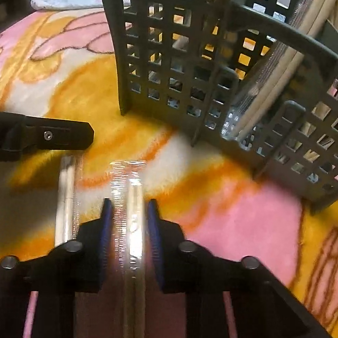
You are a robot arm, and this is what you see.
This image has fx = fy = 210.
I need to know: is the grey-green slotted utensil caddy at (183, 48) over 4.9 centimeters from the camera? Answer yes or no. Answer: yes
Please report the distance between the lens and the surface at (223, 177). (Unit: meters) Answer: The camera is 0.137 meters from the surface at (223, 177).
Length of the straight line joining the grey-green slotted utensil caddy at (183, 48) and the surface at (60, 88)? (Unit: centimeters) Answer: That's roughly 12.9 centimeters.
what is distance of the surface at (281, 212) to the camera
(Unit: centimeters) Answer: Approximately 12.9 centimeters.
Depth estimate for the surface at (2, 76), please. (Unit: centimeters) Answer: Estimated at 17.3 centimeters.
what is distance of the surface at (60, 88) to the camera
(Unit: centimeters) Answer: The depth is 16.5 centimeters.
